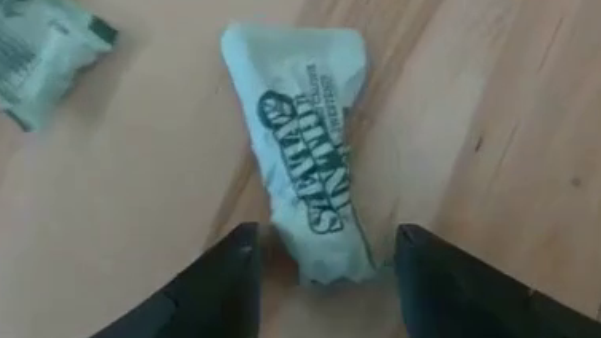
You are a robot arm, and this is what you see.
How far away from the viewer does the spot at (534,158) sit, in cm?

11.2 cm

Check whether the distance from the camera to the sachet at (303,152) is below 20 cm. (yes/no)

yes

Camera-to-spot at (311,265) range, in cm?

10.2 cm

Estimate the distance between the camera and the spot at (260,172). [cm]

11.1 cm

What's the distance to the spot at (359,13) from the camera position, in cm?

11.2 cm

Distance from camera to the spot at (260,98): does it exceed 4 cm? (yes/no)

yes

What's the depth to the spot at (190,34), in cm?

11.1 cm

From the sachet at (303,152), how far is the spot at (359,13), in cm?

3.4 cm

